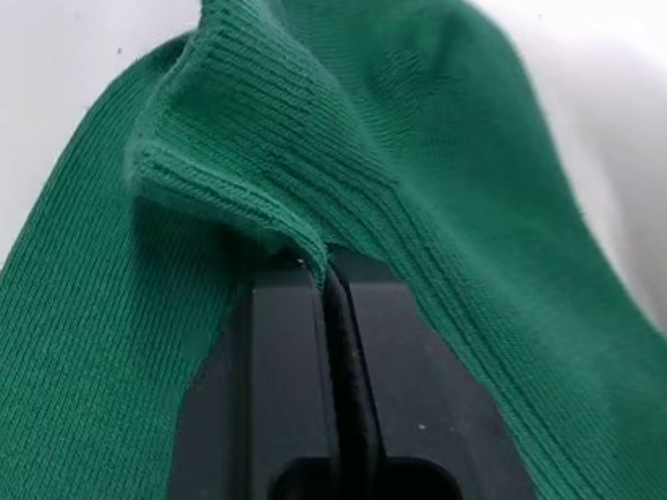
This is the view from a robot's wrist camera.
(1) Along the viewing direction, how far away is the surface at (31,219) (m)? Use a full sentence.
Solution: The depth of the surface at (31,219) is 0.094m.
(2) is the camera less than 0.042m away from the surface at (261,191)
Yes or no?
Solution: no
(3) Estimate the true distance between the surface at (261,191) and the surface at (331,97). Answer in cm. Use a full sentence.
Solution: The surface at (331,97) lies at a distance from the surface at (261,191) of about 2.2cm.
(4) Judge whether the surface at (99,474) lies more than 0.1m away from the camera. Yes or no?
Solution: no
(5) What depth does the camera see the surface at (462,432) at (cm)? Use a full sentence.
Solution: The distance from the camera to the surface at (462,432) is 6.4cm.
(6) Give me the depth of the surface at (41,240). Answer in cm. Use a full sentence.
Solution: The depth of the surface at (41,240) is 9.3cm.
